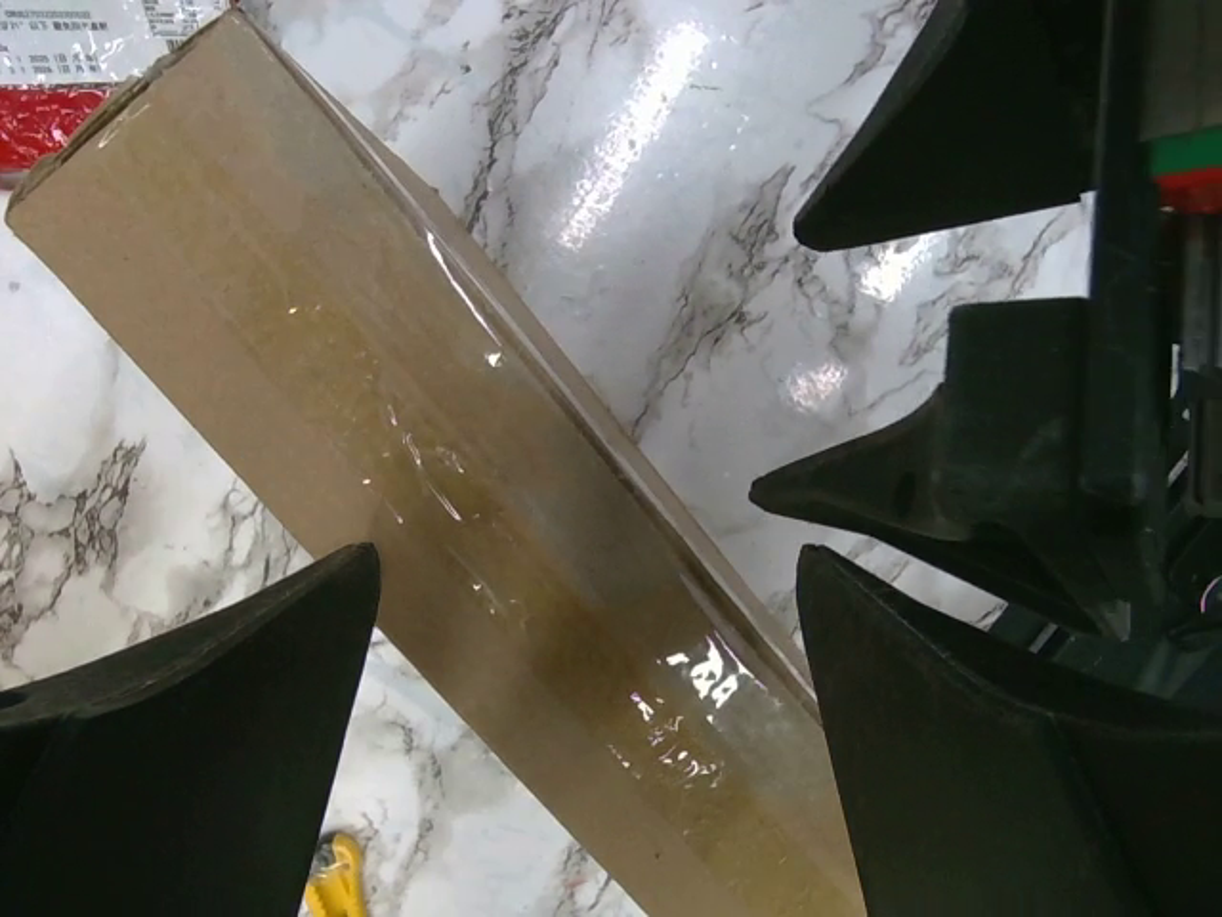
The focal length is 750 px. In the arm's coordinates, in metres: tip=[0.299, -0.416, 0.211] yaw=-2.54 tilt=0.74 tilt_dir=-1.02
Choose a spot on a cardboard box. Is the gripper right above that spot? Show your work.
Cardboard box: pixel (270, 262)
Where the gripper would land: (584, 554)
Offset right in the picture ~ -0.059 m
Offset up in the picture ~ 0.059 m
Picture right, in the arm's axes = (cos(yaw), sin(yaw)) = (cos(-2.54), sin(-2.54)) = (-0.824, -0.566)
Picture up, in the arm's axes = (-sin(yaw), cos(yaw)) = (0.566, -0.824)
Move = offset right * picture right + offset up * picture up = -0.059 * (-0.824, -0.566) + 0.059 * (0.566, -0.824) = (0.082, -0.015) m
Target = tip + move = (0.299, -0.416) + (0.082, -0.015) = (0.381, -0.431) m
Distance to move = sqrt(0.082**2 + (-0.015)**2) = 0.083 m
Lined up (within 0.02 m)? 0.083 >= 0.02, so no
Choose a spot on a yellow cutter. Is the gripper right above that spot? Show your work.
Yellow cutter: pixel (340, 860)
Where the gripper would land: (584, 554)
Offset right in the picture ~ -0.121 m
Offset up in the picture ~ -0.201 m
Picture right, in the arm's axes = (cos(yaw), sin(yaw)) = (cos(-2.54), sin(-2.54)) = (-0.824, -0.566)
Picture up, in the arm's axes = (-sin(yaw), cos(yaw)) = (0.566, -0.824)
Move = offset right * picture right + offset up * picture up = -0.121 * (-0.824, -0.566) + (-0.201) * (0.566, -0.824) = (-0.014, 0.234) m
Target = tip + move = (0.299, -0.416) + (-0.014, 0.234) = (0.285, -0.182) m
Distance to move = sqrt((-0.014)**2 + 0.234**2) = 0.234 m
Lined up (within 0.02 m)? 0.234 >= 0.02, so no
